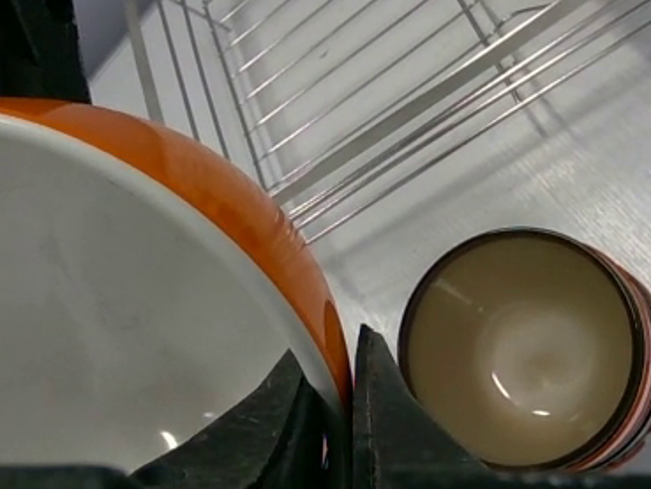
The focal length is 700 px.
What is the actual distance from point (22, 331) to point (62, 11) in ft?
0.289

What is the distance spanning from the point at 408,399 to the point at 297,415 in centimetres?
1.7

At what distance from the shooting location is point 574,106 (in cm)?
43.7

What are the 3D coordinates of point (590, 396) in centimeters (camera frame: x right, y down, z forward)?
(12.6, 7.2, 32.1)

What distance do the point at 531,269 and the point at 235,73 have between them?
374 mm

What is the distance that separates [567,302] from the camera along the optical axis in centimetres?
33.4

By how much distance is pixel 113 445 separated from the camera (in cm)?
17.5

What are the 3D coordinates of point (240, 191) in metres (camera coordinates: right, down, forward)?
(-0.014, -0.009, 0.121)

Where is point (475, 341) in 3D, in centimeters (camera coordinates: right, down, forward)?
(7.8, 5.0, 35.5)

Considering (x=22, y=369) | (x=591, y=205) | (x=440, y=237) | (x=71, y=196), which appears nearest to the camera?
(x=71, y=196)

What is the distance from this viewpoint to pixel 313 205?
525 mm

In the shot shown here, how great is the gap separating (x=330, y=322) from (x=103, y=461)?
86 millimetres

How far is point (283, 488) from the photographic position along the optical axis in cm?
6.9

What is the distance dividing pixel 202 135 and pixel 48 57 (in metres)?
0.437

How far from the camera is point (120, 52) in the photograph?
72.6cm

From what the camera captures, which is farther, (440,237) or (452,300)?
(440,237)

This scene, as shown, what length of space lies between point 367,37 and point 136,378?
1.407 feet

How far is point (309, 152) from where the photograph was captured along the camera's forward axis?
549mm

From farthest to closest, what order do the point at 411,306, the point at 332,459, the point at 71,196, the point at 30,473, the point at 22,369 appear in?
the point at 411,306
the point at 22,369
the point at 71,196
the point at 332,459
the point at 30,473

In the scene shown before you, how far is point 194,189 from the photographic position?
0.359ft

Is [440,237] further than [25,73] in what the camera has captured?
Yes

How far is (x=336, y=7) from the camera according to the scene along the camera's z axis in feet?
1.892

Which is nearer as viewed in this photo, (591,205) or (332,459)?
(332,459)
